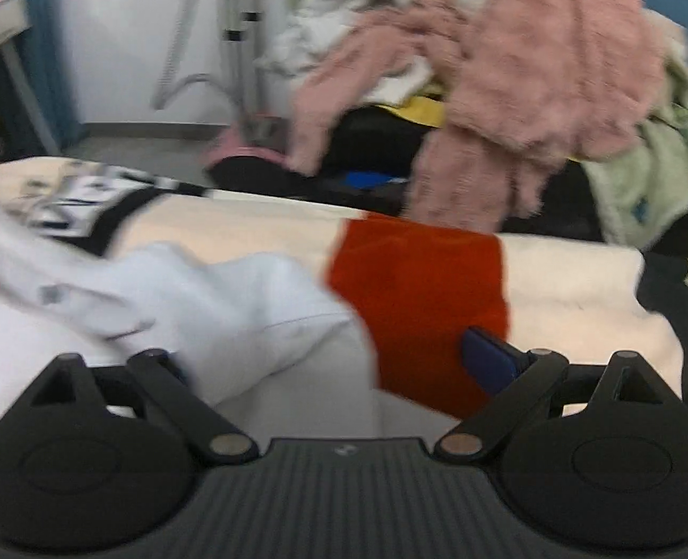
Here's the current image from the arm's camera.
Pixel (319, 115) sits 685 mm from the camera.
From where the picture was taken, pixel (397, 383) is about 164 mm away.
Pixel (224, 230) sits 207 mm from the camera.
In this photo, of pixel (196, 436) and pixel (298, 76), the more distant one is pixel (298, 76).
